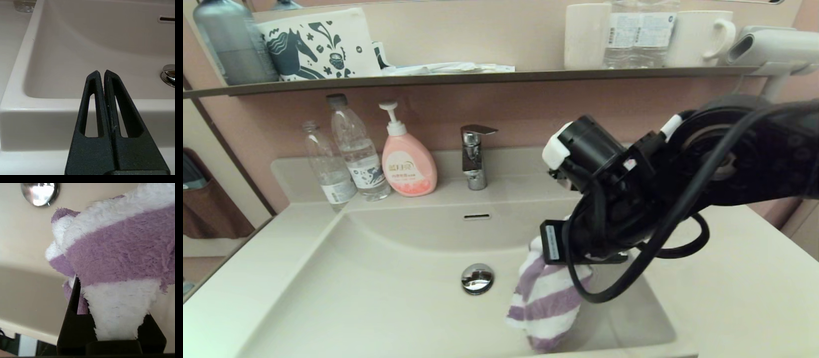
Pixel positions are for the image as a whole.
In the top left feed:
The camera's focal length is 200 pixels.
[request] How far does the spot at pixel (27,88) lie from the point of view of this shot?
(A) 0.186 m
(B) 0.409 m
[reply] (A) 0.186 m
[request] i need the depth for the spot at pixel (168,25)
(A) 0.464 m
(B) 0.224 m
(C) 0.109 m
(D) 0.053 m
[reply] (A) 0.464 m
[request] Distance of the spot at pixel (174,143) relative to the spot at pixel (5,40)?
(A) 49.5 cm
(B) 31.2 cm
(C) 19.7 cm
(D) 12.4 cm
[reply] (B) 31.2 cm
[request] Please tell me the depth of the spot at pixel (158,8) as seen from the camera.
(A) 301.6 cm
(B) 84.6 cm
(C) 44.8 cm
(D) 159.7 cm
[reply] (C) 44.8 cm
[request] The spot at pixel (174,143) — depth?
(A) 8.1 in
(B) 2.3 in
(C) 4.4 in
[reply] (A) 8.1 in
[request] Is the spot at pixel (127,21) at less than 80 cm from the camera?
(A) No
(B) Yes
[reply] (B) Yes
